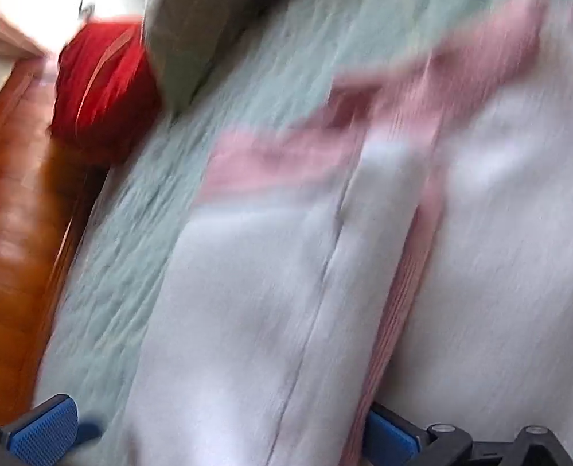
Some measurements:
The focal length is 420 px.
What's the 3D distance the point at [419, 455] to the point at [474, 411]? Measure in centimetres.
Approximately 4.7 centimetres.
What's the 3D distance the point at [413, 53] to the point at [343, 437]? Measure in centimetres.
Approximately 21.4 centimetres.
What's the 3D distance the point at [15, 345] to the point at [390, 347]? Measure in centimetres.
Approximately 131.9 centimetres.
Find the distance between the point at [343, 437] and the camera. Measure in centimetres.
Approximately 12.3 centimetres.
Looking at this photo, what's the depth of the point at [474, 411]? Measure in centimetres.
11.0 centimetres from the camera.
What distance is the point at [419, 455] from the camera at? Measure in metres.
Approximately 0.074 metres.
